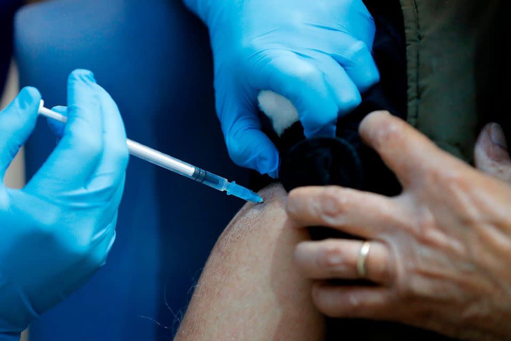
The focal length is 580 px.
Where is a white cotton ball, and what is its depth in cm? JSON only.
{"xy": [278, 110], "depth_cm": 29.5}
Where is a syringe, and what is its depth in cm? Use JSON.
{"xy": [174, 164], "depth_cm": 29.0}
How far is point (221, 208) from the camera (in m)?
0.36
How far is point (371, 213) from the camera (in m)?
0.23
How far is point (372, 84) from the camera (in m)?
0.28
